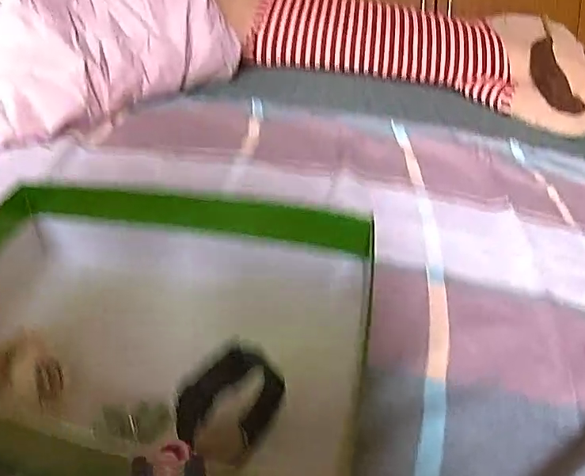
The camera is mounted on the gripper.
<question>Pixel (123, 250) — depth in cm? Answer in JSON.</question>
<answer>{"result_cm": 36.9}</answer>
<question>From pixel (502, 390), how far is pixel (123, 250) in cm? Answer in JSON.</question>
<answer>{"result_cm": 30.1}</answer>
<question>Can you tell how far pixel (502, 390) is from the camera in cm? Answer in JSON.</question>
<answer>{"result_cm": 30.1}</answer>
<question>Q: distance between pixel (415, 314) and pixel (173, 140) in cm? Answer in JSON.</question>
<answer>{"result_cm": 38.8}</answer>
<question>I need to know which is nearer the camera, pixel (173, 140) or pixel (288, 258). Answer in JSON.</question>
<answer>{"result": "pixel (288, 258)"}</answer>
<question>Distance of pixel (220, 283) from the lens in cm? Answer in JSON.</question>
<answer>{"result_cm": 36.4}</answer>
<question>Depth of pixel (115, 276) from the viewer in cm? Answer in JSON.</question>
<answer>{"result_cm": 36.5}</answer>
